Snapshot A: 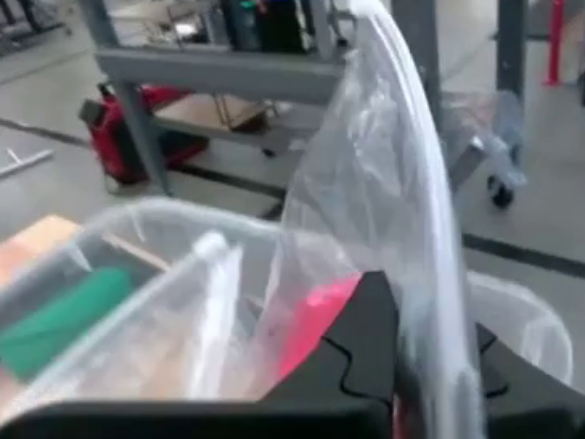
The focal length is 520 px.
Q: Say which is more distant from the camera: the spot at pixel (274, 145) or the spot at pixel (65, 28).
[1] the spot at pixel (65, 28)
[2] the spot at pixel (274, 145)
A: 1
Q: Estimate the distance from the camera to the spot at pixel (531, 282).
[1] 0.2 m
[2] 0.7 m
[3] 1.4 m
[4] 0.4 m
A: 3
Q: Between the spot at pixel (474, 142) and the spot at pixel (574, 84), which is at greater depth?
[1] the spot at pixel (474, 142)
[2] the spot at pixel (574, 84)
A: 2
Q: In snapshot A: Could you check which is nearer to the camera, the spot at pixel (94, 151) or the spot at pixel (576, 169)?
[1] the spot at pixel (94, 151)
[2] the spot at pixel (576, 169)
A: 2
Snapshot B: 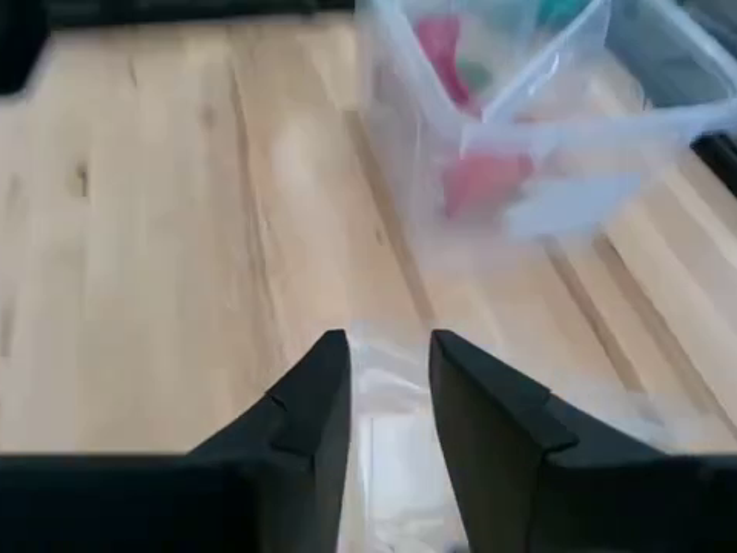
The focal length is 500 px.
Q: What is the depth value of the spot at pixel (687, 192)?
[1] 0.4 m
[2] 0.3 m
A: 1
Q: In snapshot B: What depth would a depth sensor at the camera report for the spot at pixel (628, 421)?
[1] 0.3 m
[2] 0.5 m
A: 1
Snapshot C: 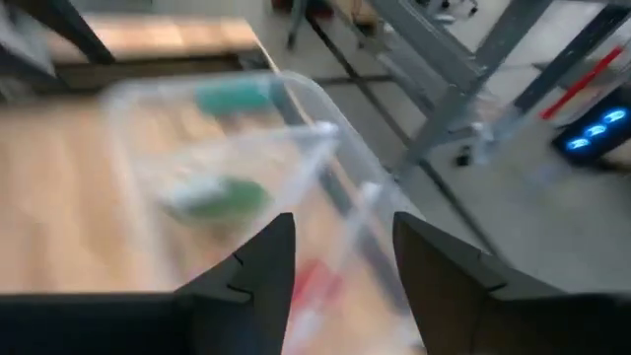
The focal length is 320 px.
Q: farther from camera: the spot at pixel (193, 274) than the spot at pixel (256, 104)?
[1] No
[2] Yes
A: 1
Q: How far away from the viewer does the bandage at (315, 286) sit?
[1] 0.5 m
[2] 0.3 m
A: 2
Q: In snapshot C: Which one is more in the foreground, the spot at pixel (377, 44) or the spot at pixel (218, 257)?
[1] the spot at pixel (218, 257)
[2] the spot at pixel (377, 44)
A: 1
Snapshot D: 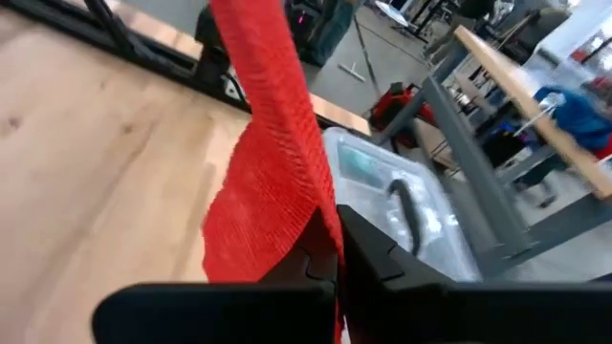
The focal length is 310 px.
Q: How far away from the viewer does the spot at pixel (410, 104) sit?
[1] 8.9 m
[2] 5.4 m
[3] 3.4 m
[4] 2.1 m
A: 4
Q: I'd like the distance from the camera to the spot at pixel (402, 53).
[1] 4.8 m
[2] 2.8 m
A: 1
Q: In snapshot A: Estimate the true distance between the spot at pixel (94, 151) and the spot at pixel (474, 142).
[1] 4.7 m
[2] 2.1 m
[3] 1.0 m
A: 2
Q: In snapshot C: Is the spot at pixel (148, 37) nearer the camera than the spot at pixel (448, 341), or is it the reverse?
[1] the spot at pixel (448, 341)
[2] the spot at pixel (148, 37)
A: 1
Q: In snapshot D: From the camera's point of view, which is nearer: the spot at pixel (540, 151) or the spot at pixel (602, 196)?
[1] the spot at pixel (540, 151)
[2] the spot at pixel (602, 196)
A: 2
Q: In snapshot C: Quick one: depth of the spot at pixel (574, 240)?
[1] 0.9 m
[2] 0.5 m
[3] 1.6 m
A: 3
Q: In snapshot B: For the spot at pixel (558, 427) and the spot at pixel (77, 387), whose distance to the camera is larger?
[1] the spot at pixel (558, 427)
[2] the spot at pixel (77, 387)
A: 2
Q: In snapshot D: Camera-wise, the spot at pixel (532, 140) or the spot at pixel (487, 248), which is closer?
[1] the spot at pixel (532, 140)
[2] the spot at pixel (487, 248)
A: 2
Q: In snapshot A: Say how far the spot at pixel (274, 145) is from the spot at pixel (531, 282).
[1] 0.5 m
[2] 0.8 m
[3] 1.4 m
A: 2
